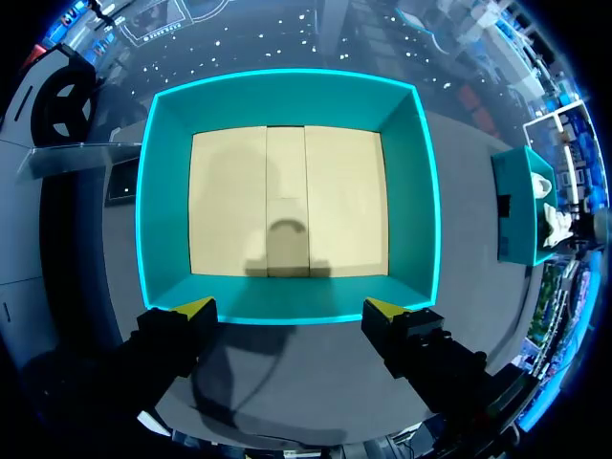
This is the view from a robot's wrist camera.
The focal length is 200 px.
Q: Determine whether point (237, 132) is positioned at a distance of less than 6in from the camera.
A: no
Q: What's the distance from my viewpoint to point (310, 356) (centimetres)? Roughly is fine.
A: 34cm
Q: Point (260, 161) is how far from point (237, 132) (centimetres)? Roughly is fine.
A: 7cm
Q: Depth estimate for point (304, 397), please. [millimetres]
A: 342mm
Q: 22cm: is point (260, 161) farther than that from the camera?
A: yes
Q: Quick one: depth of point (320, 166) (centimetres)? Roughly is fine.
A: 33cm
